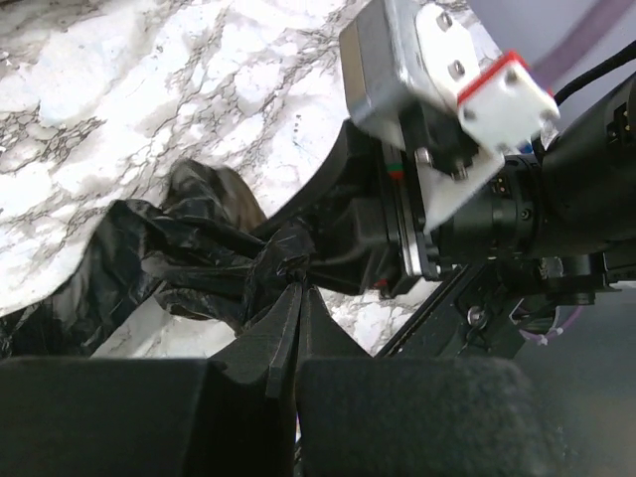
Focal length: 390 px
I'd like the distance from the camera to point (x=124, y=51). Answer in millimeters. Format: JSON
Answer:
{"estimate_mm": 407}
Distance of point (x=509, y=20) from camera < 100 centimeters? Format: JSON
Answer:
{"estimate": true}
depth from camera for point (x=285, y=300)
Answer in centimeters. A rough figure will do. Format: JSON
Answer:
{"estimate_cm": 12}
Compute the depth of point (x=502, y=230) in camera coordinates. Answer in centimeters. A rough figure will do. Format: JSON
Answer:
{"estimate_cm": 18}
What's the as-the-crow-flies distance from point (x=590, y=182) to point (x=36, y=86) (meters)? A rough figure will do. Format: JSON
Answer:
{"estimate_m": 0.46}
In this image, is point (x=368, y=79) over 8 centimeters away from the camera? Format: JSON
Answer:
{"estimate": true}
